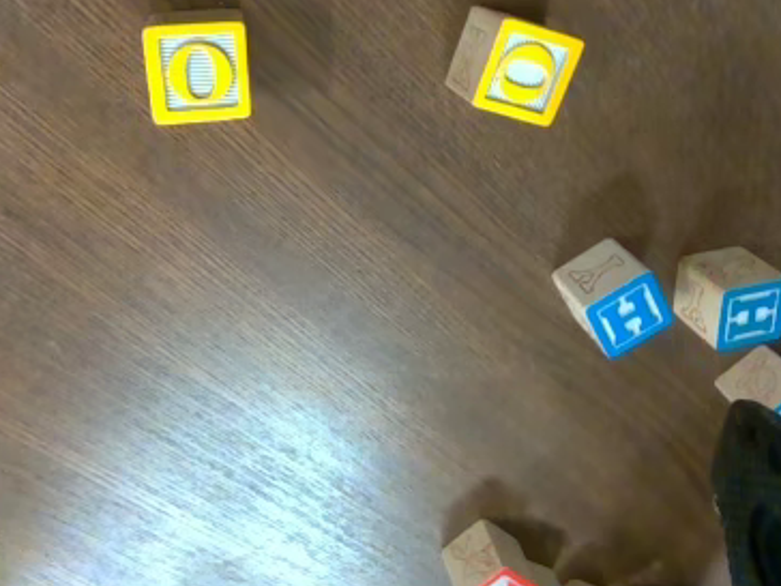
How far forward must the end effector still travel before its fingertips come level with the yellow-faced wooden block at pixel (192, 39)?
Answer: roughly 137 millimeters
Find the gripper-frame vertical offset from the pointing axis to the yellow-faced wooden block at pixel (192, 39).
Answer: up: 27 millimeters
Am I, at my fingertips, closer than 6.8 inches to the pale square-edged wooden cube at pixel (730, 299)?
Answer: no
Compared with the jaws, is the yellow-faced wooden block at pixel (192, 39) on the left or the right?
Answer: left
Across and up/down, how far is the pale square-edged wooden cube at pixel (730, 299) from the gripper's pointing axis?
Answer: right: 162 millimeters; down: 82 millimeters
